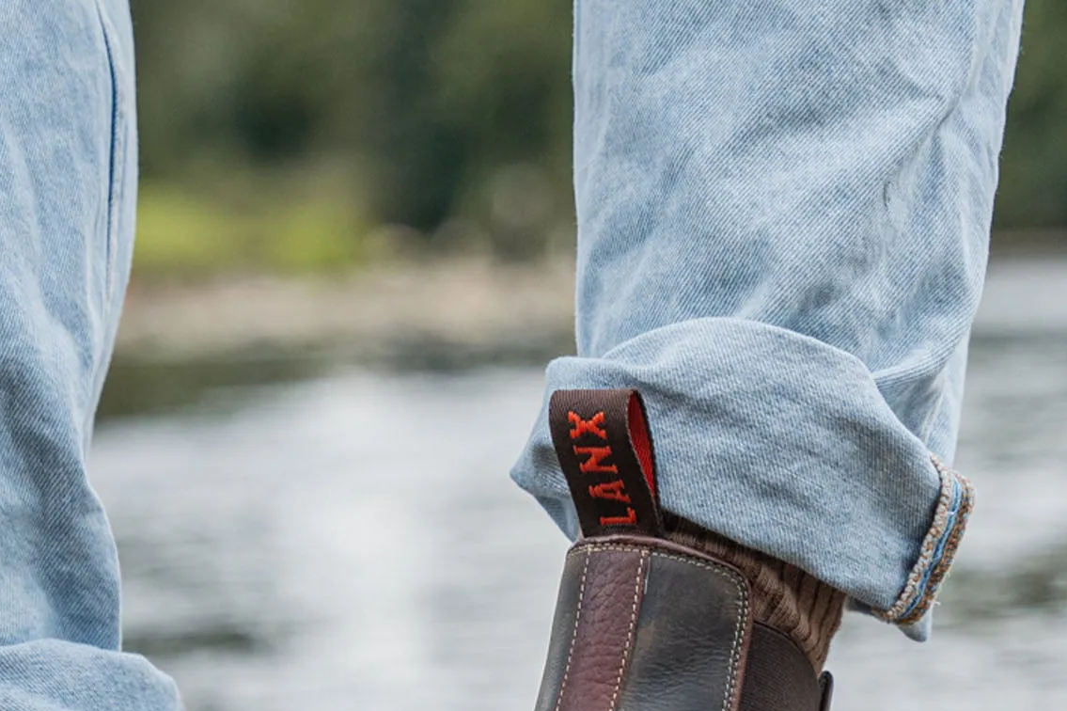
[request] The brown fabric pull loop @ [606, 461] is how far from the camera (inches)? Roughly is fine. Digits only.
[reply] 45
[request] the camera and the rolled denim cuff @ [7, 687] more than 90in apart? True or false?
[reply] false
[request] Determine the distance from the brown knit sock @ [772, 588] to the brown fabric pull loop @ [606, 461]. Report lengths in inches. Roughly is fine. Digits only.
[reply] 3
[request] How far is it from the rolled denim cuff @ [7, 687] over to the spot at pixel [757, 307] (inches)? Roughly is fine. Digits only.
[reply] 10
